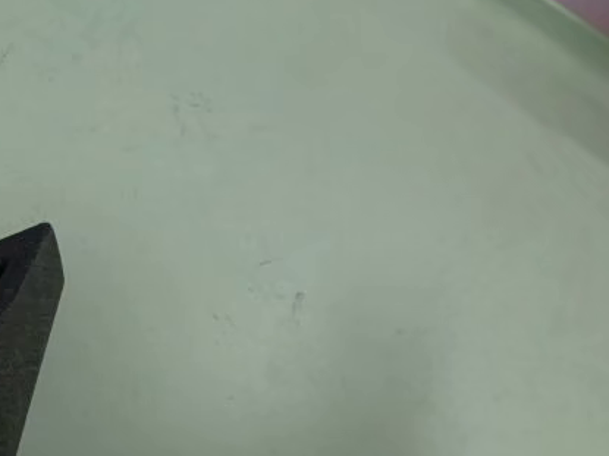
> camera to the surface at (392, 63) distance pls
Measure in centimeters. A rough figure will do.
~32 cm
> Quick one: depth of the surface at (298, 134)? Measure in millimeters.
~294 mm
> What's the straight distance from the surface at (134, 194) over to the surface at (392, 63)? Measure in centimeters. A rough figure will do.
~10 cm
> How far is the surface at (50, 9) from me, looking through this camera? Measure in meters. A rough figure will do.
~0.30 m
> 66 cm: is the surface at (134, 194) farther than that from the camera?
No
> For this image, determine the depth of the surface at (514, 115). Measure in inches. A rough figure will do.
~13 in
